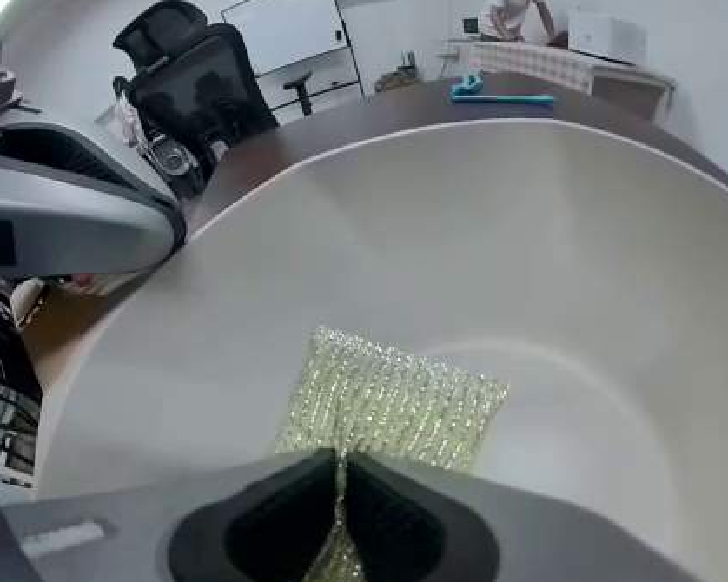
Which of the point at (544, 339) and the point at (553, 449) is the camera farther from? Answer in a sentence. It's the point at (544, 339).
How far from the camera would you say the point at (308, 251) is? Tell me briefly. Close to 12.8 cm.
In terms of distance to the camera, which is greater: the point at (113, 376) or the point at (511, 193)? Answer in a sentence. The point at (511, 193) is deeper.
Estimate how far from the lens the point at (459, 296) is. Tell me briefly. Estimated at 14.3 cm.
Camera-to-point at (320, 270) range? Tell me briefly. 13.2 cm.
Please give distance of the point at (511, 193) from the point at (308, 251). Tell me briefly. Looks like 10.5 cm.
